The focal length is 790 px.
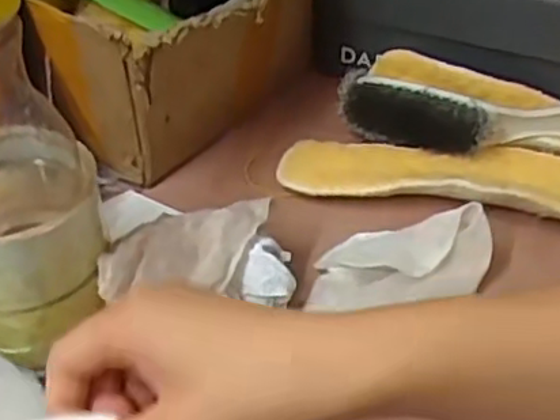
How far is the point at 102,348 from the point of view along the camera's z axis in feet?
0.961

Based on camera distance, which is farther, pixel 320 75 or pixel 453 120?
pixel 320 75

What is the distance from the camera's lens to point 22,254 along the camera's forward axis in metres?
0.344

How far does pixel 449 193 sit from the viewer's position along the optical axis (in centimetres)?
47.2

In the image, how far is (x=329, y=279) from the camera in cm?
42.2

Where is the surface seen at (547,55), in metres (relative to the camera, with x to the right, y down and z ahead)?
(0.175, -0.102, 0.513)

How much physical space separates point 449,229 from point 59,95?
0.788 feet

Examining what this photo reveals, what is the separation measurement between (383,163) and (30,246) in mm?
238

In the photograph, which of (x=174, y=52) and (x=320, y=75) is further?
(x=320, y=75)

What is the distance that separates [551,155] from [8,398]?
0.354 metres

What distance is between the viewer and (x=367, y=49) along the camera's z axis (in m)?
0.571

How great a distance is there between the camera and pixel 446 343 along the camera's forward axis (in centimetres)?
27.6

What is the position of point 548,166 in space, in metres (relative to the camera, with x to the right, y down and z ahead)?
(0.171, -0.028, 0.500)

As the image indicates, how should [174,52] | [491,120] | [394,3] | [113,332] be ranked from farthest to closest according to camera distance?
[394,3] > [491,120] > [174,52] > [113,332]

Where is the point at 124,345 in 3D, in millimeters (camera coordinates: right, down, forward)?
(-56, 48, 286)

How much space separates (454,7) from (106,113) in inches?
9.42

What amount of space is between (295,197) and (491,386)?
0.228 m

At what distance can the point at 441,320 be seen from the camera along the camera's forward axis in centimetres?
28.2

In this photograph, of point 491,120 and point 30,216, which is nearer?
point 30,216

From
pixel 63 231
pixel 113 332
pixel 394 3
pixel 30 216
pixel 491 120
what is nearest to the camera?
pixel 113 332

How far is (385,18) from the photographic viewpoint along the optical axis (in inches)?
21.48

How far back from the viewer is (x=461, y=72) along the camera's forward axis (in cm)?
52.6

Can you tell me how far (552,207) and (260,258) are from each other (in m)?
0.179
